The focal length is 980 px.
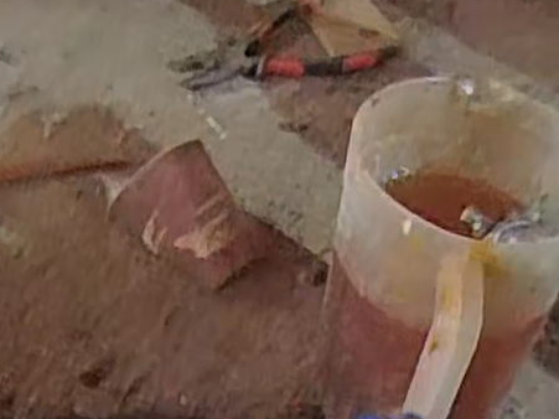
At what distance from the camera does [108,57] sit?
38.51 inches

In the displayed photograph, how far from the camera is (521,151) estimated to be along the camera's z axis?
580 millimetres

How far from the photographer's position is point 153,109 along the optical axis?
85.4 cm

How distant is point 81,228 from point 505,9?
531 millimetres

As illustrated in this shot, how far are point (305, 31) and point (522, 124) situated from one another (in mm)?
399

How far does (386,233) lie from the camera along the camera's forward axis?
496 millimetres

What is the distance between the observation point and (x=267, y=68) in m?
0.897

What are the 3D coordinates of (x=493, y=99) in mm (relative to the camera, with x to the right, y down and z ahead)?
(126, -64, 572)

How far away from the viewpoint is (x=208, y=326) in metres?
0.676

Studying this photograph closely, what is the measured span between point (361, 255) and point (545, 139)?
13.4 centimetres

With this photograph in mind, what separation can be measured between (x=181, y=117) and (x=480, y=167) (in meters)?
0.333

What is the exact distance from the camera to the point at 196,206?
0.723m

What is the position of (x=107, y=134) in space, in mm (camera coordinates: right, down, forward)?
(-144, -63, 818)

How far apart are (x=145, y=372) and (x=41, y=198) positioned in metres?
0.184

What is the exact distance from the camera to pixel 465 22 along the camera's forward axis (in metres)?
0.999

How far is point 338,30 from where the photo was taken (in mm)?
945

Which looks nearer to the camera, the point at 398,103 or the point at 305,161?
the point at 398,103

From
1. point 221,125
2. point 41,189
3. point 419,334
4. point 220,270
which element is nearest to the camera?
point 419,334

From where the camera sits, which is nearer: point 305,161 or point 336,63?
point 305,161

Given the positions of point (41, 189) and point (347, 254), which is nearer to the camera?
point (347, 254)

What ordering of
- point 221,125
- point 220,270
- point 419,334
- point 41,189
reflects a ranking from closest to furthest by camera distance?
point 419,334
point 220,270
point 41,189
point 221,125

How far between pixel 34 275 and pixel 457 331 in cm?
35.3

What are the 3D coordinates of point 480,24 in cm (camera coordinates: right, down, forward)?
(20.5, -18.9, 99.4)
